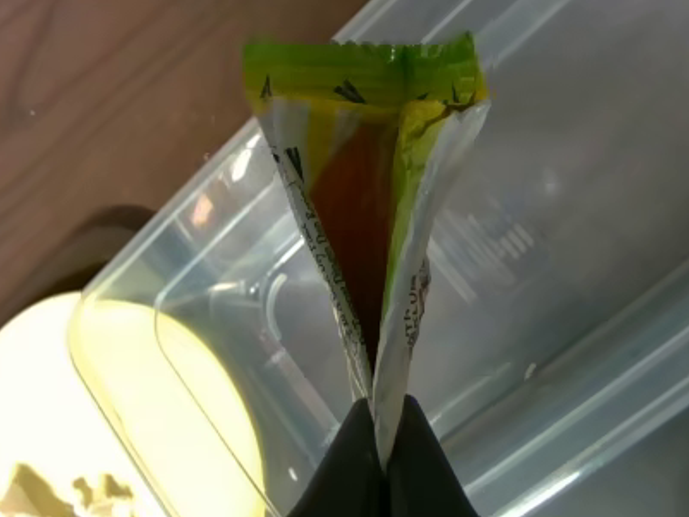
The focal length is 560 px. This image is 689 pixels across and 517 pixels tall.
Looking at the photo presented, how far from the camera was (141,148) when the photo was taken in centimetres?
30.5

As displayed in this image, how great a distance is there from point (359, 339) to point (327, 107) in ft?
0.124

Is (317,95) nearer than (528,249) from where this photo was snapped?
Yes

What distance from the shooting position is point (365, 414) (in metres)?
0.087

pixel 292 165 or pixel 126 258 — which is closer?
pixel 292 165

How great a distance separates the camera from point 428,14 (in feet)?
0.827

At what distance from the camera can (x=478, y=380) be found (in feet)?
0.800

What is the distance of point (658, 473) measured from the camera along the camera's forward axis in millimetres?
221

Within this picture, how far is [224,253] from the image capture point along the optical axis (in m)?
0.282

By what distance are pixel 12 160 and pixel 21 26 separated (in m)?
0.079

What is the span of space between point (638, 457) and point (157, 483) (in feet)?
0.754

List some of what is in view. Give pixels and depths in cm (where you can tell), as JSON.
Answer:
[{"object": "green-yellow snack wrapper", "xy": [370, 193], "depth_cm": 9.0}, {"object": "clear tub", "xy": [641, 193]}]

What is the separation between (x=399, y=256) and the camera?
0.083 meters

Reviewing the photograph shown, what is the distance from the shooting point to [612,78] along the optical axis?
8.89 inches

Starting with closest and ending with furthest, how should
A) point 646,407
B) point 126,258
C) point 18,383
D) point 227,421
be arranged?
point 126,258, point 646,407, point 227,421, point 18,383

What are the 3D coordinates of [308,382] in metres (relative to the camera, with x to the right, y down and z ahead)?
(-0.016, 0.058, 0.266)

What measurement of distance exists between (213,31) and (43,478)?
0.851ft

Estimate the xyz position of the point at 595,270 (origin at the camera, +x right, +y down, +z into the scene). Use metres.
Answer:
(0.105, 0.005, 0.228)
